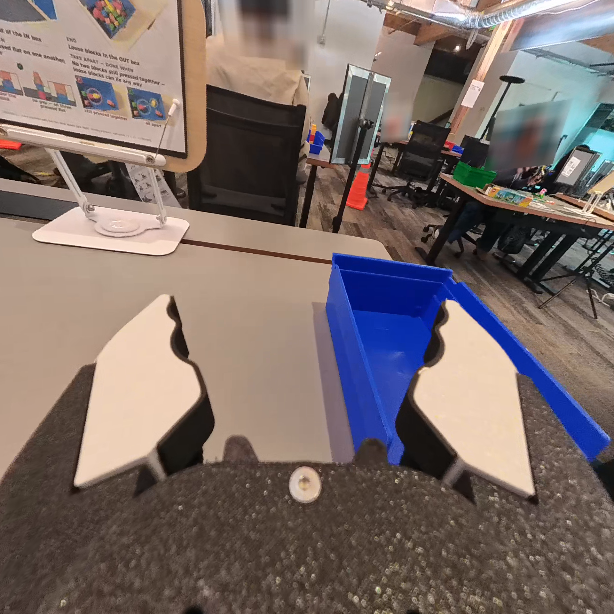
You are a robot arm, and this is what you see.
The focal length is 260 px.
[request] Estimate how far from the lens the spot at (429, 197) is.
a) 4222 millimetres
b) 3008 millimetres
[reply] a) 4222 millimetres
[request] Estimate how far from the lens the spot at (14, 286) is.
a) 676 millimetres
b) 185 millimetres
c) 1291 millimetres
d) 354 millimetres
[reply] d) 354 millimetres
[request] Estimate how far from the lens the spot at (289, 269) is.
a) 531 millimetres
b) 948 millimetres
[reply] a) 531 millimetres
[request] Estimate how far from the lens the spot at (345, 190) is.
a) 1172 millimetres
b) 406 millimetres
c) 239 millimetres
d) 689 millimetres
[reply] a) 1172 millimetres
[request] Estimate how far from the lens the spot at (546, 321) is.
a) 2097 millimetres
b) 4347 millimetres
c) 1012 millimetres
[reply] a) 2097 millimetres
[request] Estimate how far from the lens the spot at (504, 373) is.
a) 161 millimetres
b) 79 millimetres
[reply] b) 79 millimetres
